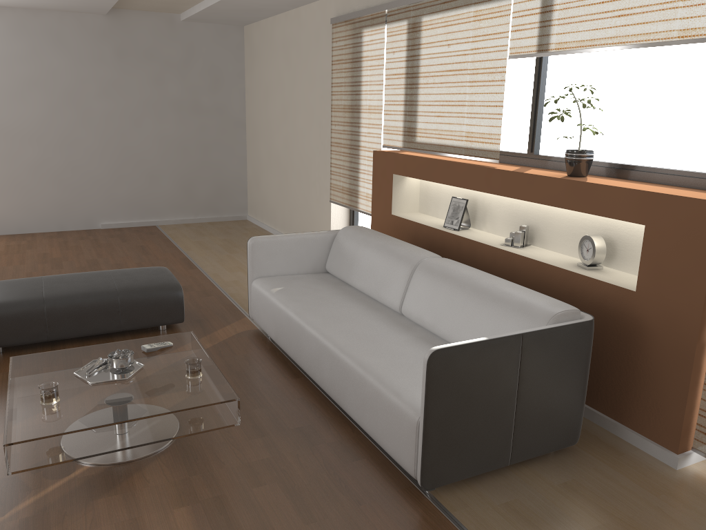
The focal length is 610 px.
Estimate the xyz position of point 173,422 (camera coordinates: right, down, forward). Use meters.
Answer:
(-0.79, 0.69, 2.68)

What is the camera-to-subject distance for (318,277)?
4.32 meters

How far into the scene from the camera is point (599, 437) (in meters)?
2.99

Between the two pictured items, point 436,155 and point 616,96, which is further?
point 436,155

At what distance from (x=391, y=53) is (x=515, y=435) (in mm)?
3187

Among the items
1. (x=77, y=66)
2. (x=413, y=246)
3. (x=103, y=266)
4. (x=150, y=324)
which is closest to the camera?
(x=413, y=246)

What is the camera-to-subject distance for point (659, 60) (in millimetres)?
3016

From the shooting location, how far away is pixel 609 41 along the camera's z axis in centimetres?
295

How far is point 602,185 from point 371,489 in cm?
179

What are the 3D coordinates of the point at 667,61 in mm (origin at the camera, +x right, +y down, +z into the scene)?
(1533, -989, 2978)

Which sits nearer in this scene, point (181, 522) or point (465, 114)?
point (181, 522)

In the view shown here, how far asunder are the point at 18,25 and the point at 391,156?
4.85 m

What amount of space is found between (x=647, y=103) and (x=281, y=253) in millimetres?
2435

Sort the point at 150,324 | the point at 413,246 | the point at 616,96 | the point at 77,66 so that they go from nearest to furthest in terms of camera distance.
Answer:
the point at 616,96, the point at 413,246, the point at 150,324, the point at 77,66

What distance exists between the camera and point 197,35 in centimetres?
762

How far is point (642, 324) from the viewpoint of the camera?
2.84m

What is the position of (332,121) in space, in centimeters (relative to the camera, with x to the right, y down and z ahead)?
(-19, -135, 575)

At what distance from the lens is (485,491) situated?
8.35 ft

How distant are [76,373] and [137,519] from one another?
0.85m

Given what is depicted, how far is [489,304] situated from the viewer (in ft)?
9.64

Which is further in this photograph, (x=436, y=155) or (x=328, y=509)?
(x=436, y=155)

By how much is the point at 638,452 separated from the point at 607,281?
2.68 ft

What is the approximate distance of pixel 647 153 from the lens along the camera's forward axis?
312 centimetres
